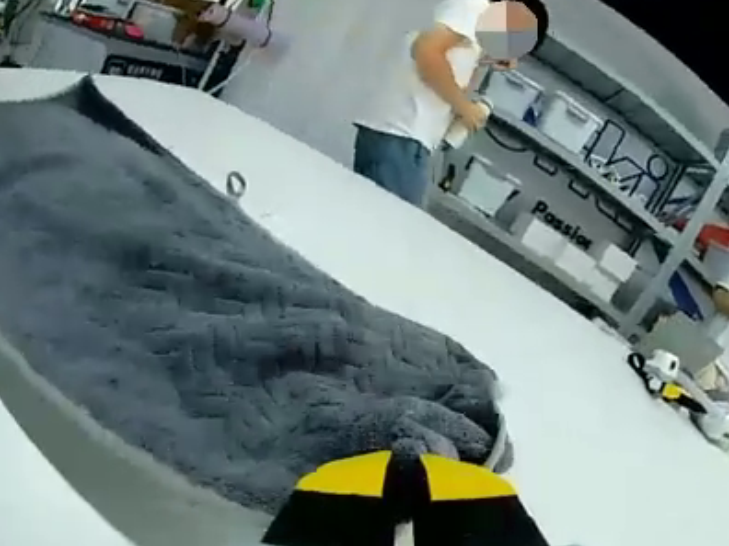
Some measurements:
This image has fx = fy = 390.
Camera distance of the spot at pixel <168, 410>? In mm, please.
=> 162
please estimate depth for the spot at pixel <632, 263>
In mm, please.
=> 1854
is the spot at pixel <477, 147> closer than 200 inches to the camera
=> Yes.
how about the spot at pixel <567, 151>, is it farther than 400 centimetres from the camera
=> No.
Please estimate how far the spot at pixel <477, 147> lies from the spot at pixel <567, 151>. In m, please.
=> 0.79
